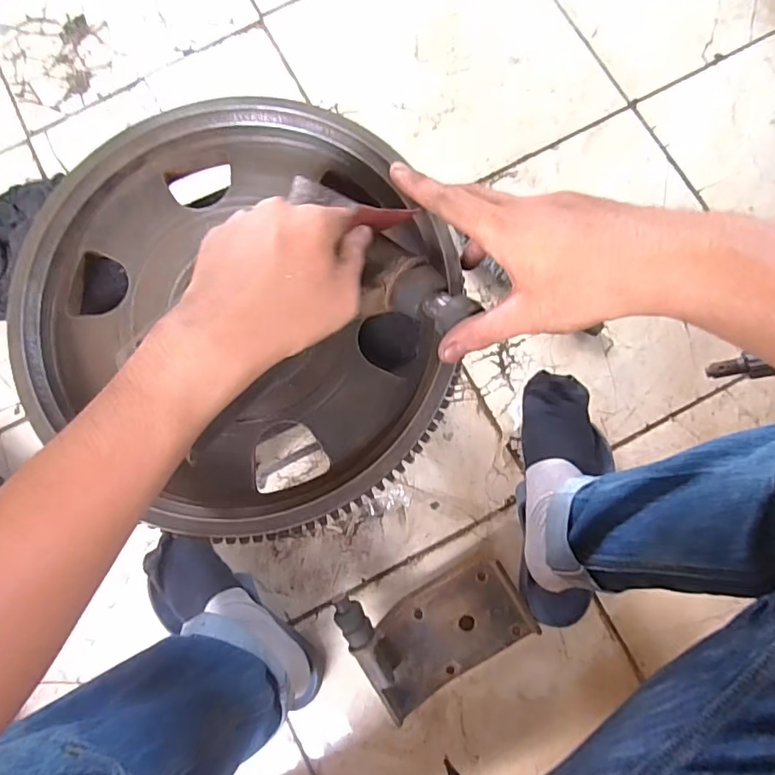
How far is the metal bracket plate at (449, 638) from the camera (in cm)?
60.9
